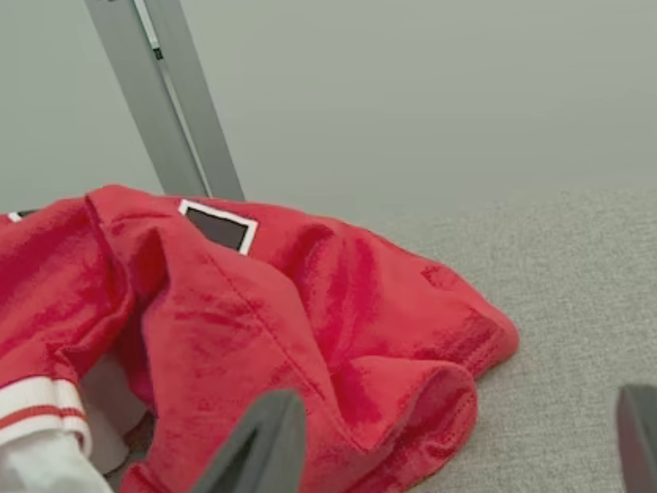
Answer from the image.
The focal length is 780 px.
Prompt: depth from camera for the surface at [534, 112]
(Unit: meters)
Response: Approximately 0.72 meters.

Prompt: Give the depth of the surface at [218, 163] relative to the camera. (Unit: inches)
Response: About 31 inches.

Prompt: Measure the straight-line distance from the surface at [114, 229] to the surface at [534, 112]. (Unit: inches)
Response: ~22 inches

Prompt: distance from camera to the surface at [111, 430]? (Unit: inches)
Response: I'd say 9 inches.

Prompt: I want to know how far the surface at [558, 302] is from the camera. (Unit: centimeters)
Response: The depth is 31 centimeters.

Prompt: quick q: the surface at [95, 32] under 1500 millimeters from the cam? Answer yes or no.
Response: yes

